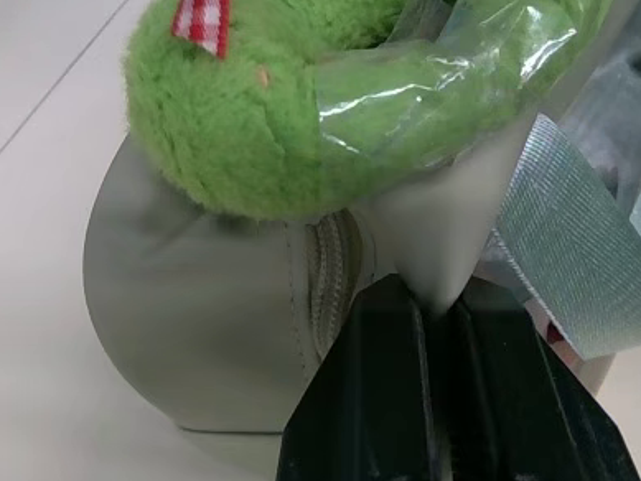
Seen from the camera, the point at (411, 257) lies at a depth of 8.1 cm.
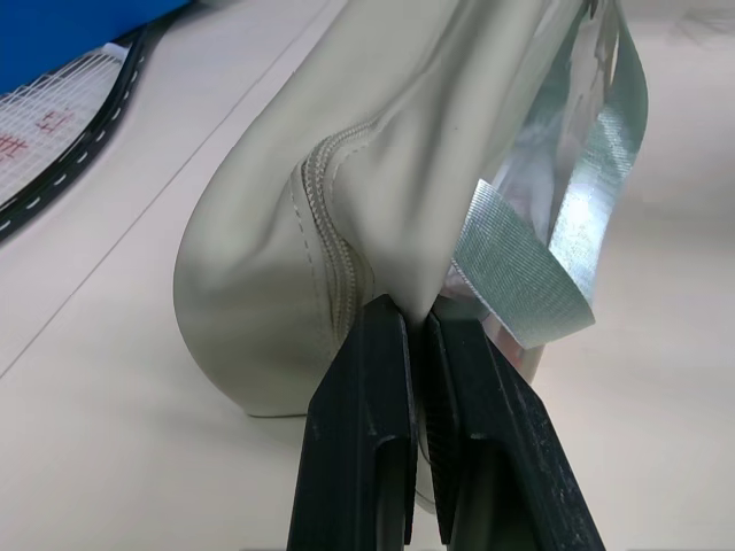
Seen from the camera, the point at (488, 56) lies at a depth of 10.7 cm.
